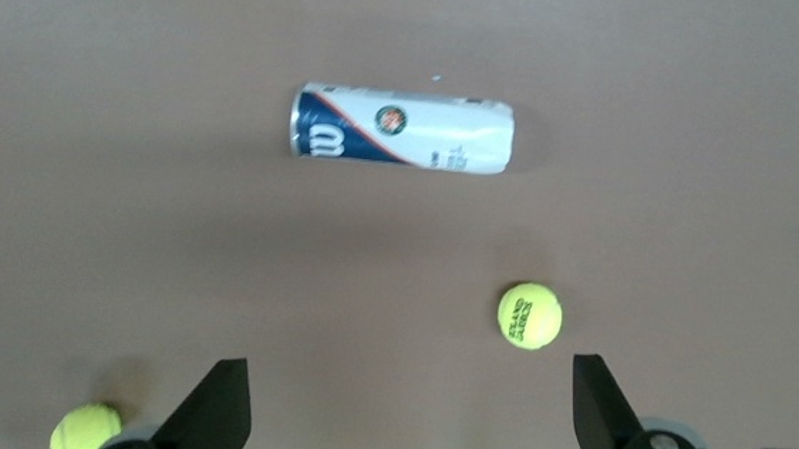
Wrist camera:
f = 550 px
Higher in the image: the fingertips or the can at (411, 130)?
The can at (411, 130).

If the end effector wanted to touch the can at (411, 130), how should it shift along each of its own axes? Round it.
Left: 2 cm, then up: 5 cm, then forward: 37 cm.

